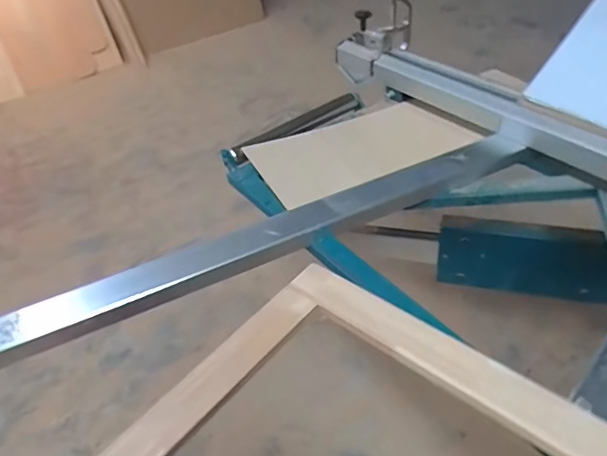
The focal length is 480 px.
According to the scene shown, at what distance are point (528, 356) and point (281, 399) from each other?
0.854 m

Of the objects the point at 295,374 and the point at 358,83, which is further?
the point at 295,374

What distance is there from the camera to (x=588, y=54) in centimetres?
101.7

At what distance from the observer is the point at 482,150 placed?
1.067 metres

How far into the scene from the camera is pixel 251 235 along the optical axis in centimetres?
93.2

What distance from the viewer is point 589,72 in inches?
39.87

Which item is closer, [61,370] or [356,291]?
[356,291]

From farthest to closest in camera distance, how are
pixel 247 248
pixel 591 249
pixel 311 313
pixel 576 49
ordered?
pixel 591 249 > pixel 576 49 > pixel 247 248 > pixel 311 313

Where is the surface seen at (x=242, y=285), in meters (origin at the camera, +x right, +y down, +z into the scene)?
(-0.219, 0.203, 1.735)

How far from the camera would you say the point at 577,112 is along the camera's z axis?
1.012 meters

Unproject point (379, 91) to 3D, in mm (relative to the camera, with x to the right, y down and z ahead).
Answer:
(221, -395, 1366)

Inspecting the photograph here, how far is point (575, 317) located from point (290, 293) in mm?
1211

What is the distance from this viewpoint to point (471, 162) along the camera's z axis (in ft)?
3.450

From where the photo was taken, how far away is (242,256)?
89.8 centimetres

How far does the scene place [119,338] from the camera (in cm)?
167.9

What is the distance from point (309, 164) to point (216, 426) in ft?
2.821

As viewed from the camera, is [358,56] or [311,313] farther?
[358,56]

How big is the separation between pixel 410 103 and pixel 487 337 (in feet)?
2.802

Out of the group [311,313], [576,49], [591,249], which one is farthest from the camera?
[591,249]

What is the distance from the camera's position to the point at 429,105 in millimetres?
1314

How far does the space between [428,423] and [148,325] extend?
985 mm

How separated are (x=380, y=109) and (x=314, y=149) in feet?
0.733

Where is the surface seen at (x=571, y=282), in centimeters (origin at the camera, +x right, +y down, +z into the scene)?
(77.4, 15.6, 135.5)
